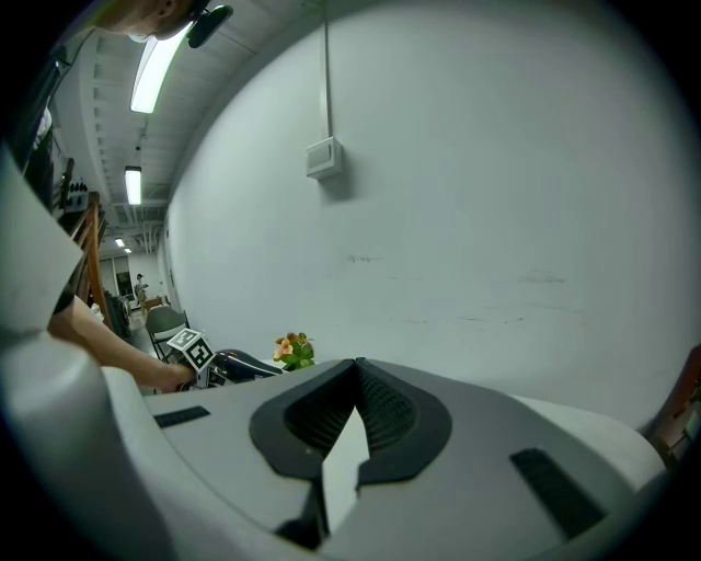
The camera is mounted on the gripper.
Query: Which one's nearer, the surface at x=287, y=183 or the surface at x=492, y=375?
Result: surface at x=492, y=375
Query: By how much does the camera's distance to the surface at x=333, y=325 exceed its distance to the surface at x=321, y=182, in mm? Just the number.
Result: 70
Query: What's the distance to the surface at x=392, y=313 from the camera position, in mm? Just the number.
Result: 391
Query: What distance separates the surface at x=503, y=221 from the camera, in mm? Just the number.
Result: 250
